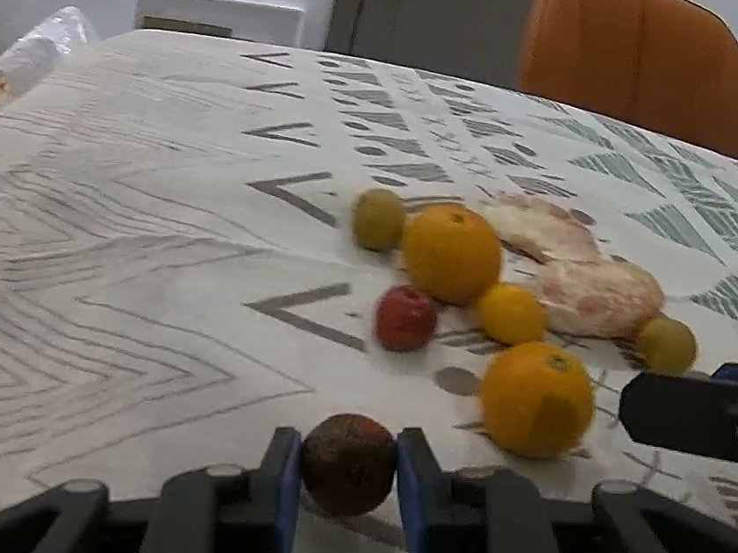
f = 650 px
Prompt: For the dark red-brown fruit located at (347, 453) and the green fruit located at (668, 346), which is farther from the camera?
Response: Probably the green fruit.

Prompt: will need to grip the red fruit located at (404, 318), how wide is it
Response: I'd put it at 0.9 inches.

